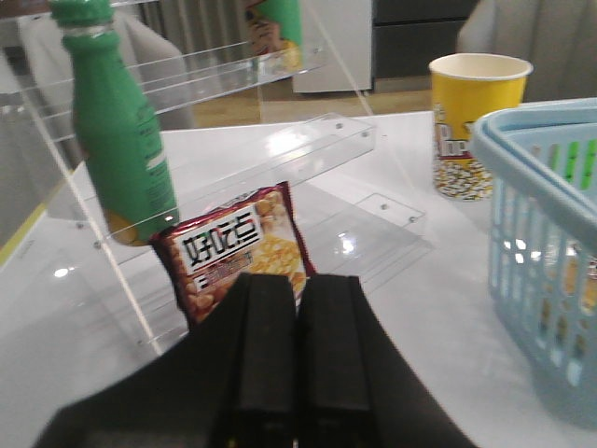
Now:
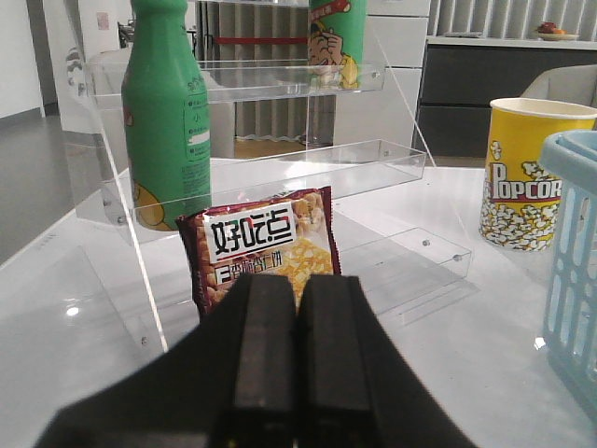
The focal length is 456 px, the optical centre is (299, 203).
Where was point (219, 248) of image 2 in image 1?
[194, 260]
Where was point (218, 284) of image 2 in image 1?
[198, 291]
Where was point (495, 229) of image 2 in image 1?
[446, 183]
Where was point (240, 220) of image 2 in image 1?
[208, 232]
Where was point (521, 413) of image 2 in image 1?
[469, 362]
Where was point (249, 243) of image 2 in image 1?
[220, 250]
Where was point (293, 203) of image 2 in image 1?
[255, 204]
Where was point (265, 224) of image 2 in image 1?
[232, 230]
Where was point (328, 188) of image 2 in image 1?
[286, 183]
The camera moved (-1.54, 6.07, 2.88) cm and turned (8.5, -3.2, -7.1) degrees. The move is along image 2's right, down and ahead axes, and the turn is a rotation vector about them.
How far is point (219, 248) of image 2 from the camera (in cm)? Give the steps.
Same point in image 1: (194, 260)
Lens distortion: small
Without the rotation = (194, 260) rotated by (-8.5, 3.2, 7.1) degrees = (207, 317)
Disparity in y = 317 - 248 = 69 px
Pixels from centre = 317 - 203 = 114 px
Depth = (focal length × move down - pixels from centre × move ahead) / disparity = (456 × 6.07 - 114 × 2.88) / 69 = (2767.92 - 328.32) / 69 = 2439.6 / 69 = 35.4 cm
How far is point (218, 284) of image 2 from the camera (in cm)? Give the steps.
Same point in image 1: (198, 291)
Lens distortion: small
Without the rotation = (198, 291) rotated by (-8.5, 3.2, 7.1) degrees = (206, 350)
Disparity in y = 350 - 284 = 66 px
Pixels from centre = 350 - 203 = 147 px
Depth = (focal length × move down - pixels from centre × move ahead) / disparity = (456 × 6.07 - 147 × 2.88) / 66 = (2767.92 - 423.36) / 66 = 2344.56 / 66 = 35.5 cm
